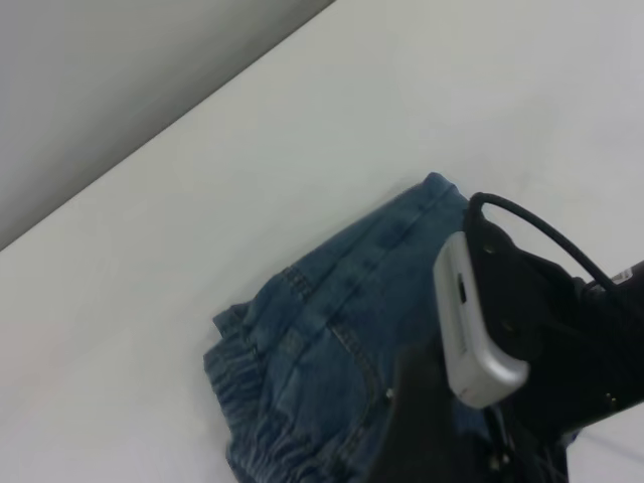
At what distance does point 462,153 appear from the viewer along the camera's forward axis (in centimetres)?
53.7

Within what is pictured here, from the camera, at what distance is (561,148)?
526 millimetres

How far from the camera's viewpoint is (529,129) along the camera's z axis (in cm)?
53.7

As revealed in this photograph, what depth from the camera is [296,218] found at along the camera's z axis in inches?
21.04

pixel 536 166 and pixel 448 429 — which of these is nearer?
pixel 448 429

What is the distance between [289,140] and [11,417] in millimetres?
332

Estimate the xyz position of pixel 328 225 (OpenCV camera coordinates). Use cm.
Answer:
(0.0, -1.9, 52.7)

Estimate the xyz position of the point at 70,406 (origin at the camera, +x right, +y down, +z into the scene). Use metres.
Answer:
(-0.209, 0.128, 0.504)

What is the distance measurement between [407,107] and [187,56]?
226mm

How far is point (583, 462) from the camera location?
441 mm

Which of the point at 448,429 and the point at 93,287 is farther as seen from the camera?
the point at 93,287

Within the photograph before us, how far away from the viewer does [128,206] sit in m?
0.569

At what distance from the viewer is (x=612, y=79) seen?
1.774ft

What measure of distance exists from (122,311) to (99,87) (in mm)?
214

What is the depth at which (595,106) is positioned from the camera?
1.755 ft

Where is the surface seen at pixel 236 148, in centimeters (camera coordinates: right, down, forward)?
(-8.5, -9.3, 57.3)

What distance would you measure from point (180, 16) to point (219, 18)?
0.145 feet

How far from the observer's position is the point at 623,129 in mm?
525

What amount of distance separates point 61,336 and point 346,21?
397 mm

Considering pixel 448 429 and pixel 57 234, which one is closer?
pixel 448 429

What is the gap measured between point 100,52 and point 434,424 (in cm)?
54.5
